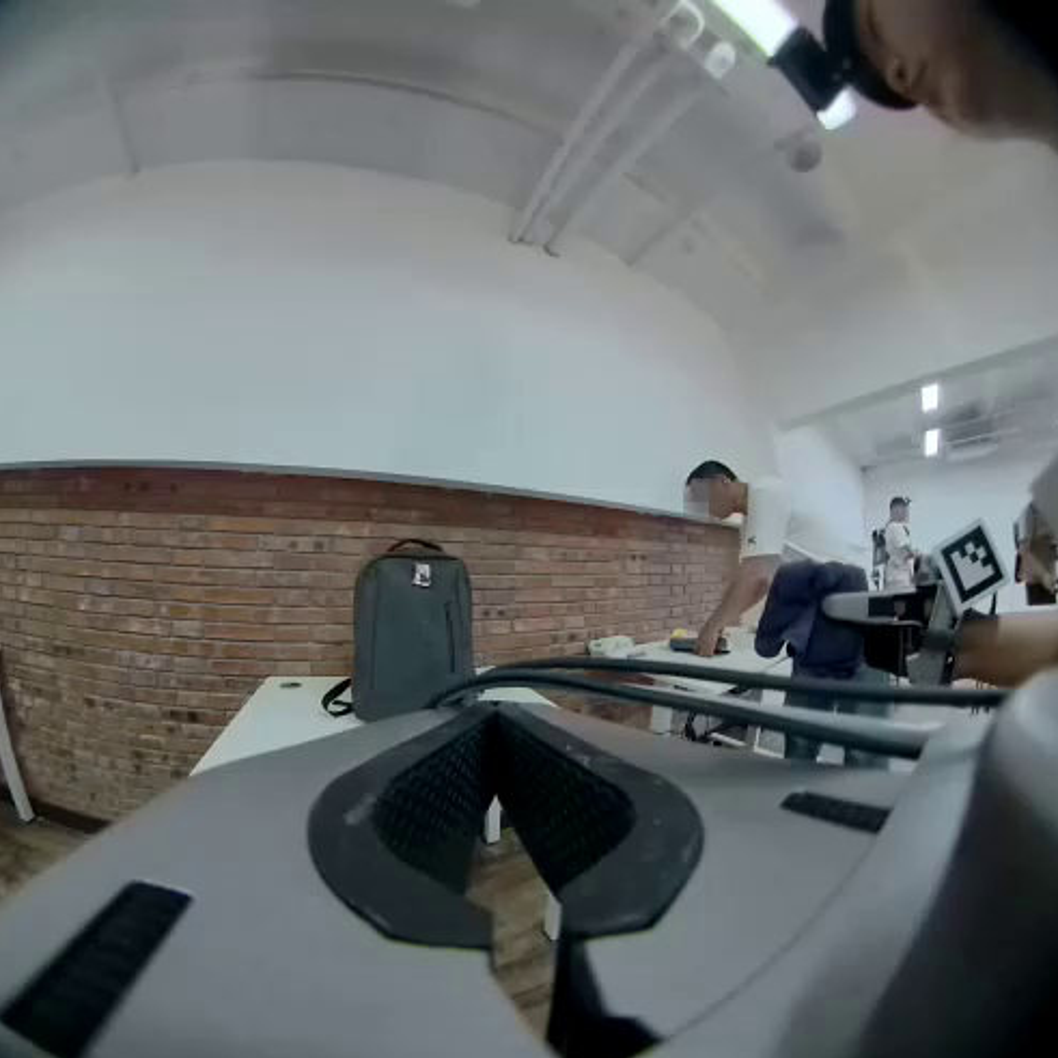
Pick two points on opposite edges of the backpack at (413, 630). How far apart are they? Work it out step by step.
True span ≈ 27.2 cm
Endpoints: (354, 630), (470, 630)
Span in pixels = 470 − 354 = 116 px
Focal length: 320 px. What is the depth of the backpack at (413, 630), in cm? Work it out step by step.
Depth = focal length × true span / span in pixels = 320 × 27.2 / 116 = 75.0 cm
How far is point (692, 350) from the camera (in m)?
1.572
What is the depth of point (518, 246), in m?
1.202
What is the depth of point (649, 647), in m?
1.364
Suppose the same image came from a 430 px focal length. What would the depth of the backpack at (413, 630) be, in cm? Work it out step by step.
Depth = focal length × true span / span in pixels = 430 × 27.2 / 116 = 100.8 cm
